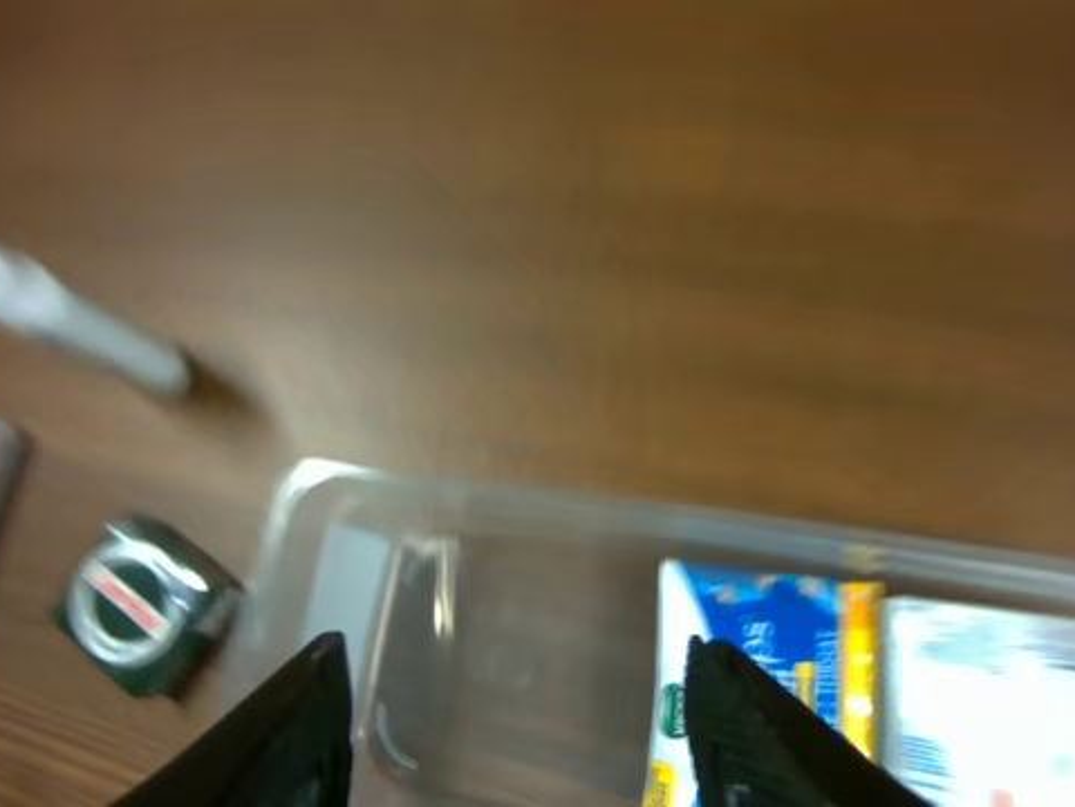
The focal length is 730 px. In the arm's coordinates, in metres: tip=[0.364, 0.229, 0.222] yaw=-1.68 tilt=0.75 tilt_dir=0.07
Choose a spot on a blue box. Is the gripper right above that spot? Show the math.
Blue box: pixel (793, 619)
Where the gripper would land: (632, 644)
Offset right in the image ~ 0.063 m
Offset up in the image ~ 0.009 m
Image right, in the arm's axes = (cos(yaw), sin(yaw)) = (cos(-1.68), sin(-1.68)) = (-0.109, -0.994)
Image up, in the arm's axes = (-sin(yaw), cos(yaw)) = (0.994, -0.109)
Move = offset right * image right + offset up * image up = 0.063 * (-0.109, -0.994) + 0.009 * (0.994, -0.109) = (0.002, -0.064) m
Goal = tip + move = (0.364, 0.229) + (0.002, -0.064) = (0.366, 0.165) m
Distance to move = sqrt(0.002**2 + (-0.064)**2) = 0.064 m
Lined up (within 0.02 m)? 0.064 >= 0.02, so no
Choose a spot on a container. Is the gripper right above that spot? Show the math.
Container: pixel (413, 563)
Where the gripper would land: (632, 644)
Offset right in the image ~ -0.102 m
Offset up in the image ~ 0.036 m
Image right, in the arm's axes = (cos(yaw), sin(yaw)) = (cos(-1.68), sin(-1.68)) = (-0.109, -0.994)
Image up, in the arm's axes = (-sin(yaw), cos(yaw)) = (0.994, -0.109)
Move = offset right * image right + offset up * image up = -0.102 * (-0.109, -0.994) + 0.036 * (0.994, -0.109) = (0.047, 0.097) m
Goal = tip + move = (0.364, 0.229) + (0.047, 0.097) = (0.411, 0.326) m
Distance to move = sqrt(0.047**2 + 0.097**2) = 0.108 m
Lined up (within 0.02 m)? 0.108 >= 0.02, so no
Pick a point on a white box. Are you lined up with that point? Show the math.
White box: pixel (1004, 696)
Where the gripper would land: (632, 644)
Offset right in the image ~ 0.130 m
Offset up in the image ~ -0.016 m
Image right, in the arm's axes = (cos(yaw), sin(yaw)) = (cos(-1.68), sin(-1.68)) = (-0.109, -0.994)
Image up, in the arm's axes = (-sin(yaw), cos(yaw)) = (0.994, -0.109)
Move = offset right * image right + offset up * image up = 0.130 * (-0.109, -0.994) + (-0.016) * (0.994, -0.109) = (-0.030, -0.127) m
Goal = tip + move = (0.364, 0.229) + (-0.030, -0.127) = (0.334, 0.102) m
Distance to move = sqrt((-0.030)**2 + (-0.127)**2) = 0.130 m
Lined up (within 0.02 m)? 0.130 >= 0.02, so no
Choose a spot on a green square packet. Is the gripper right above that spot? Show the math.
Green square packet: pixel (148, 604)
Where the gripper would land: (632, 644)
Offset right in the image ~ -0.222 m
Offset up in the image ~ 0.016 m
Image right, in the arm's axes = (cos(yaw), sin(yaw)) = (cos(-1.68), sin(-1.68)) = (-0.109, -0.994)
Image up, in the arm's axes = (-sin(yaw), cos(yaw)) = (0.994, -0.109)
Move = offset right * image right + offset up * image up = -0.222 * (-0.109, -0.994) + 0.016 * (0.994, -0.109) = (0.040, 0.219) m
Goal = tip + move = (0.364, 0.229) + (0.040, 0.219) = (0.404, 0.448) m
Distance to move = sqrt(0.040**2 + 0.219**2) = 0.223 m
Lined up (within 0.02 m)? 0.223 >= 0.02, so no
